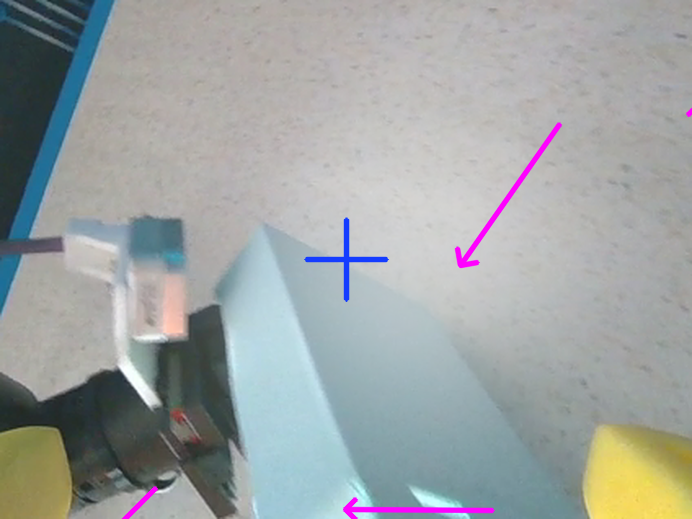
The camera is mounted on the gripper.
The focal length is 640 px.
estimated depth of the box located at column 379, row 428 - 19 centimeters
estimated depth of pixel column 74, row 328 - 59 centimeters
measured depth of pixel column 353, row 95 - 44 centimeters
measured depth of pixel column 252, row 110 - 50 centimeters
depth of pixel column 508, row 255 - 34 centimeters
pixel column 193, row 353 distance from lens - 29 centimeters
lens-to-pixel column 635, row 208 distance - 31 centimeters
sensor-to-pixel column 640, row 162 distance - 31 centimeters
